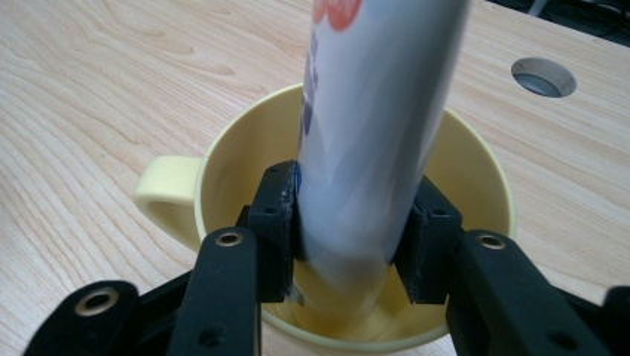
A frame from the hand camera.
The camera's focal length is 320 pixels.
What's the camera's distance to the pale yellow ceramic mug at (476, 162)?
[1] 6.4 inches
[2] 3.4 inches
[2] 3.4 inches
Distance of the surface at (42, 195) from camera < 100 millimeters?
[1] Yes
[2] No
[2] No
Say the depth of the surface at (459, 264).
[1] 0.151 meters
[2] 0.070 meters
[2] 0.070 meters
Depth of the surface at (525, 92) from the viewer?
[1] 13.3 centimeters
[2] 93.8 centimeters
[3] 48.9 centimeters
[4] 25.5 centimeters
[4] 25.5 centimeters
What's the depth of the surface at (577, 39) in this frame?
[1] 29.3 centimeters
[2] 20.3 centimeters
[1] 29.3 centimeters
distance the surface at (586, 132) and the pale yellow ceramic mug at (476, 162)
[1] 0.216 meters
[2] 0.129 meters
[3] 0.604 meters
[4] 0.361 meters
[1] 0.216 meters
